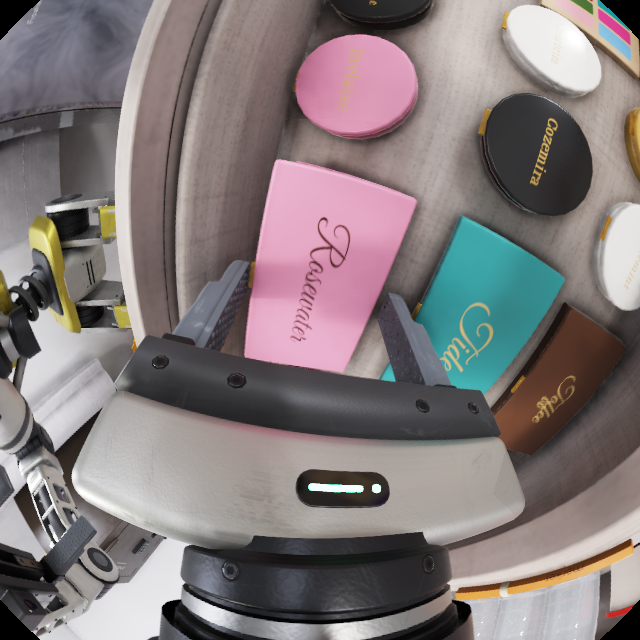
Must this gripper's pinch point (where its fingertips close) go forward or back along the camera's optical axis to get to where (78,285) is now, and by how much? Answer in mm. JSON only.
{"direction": "forward", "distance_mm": 229}

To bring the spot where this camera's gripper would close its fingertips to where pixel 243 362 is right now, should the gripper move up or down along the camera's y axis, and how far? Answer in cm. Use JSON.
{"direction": "down", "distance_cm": 2.8}

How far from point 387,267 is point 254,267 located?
7.4 centimetres

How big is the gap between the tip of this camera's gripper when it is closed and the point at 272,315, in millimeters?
31

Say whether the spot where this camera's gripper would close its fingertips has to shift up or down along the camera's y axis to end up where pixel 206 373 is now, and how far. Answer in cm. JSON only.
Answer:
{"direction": "down", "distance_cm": 3.0}

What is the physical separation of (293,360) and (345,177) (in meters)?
0.12

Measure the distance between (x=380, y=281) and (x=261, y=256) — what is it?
0.224ft

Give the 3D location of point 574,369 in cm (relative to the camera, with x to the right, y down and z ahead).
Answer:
(17.5, 3.4, 11.2)

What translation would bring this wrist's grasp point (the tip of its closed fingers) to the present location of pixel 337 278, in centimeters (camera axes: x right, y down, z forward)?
(1.1, -0.6, -1.0)

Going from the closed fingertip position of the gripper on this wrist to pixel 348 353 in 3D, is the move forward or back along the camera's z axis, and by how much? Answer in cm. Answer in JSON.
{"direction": "forward", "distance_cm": 2.5}

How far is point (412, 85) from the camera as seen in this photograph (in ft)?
0.27

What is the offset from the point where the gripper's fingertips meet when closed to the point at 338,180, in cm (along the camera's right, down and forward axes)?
(1.0, -4.9, -4.2)

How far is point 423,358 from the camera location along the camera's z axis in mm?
105

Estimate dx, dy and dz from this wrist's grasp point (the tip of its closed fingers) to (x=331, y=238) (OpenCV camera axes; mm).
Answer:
(8, -25, -24)

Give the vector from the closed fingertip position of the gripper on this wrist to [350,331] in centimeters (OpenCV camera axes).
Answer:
(2.1, 2.5, 1.3)

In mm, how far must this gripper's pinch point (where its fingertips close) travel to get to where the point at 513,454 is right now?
245

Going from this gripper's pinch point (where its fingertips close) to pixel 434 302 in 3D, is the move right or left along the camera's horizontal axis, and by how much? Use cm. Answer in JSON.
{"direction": "right", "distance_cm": 6.8}

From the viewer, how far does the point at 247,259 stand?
17.2 cm

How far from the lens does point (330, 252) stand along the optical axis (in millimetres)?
132

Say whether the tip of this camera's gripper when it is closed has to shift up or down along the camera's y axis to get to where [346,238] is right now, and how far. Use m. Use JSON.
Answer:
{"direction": "up", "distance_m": 0.025}
